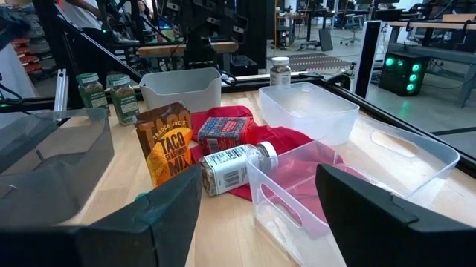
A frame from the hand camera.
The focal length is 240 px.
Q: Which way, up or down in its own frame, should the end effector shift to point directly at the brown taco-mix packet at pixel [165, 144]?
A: down
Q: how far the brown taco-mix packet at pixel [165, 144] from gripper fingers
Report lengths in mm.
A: approx. 207 millimeters
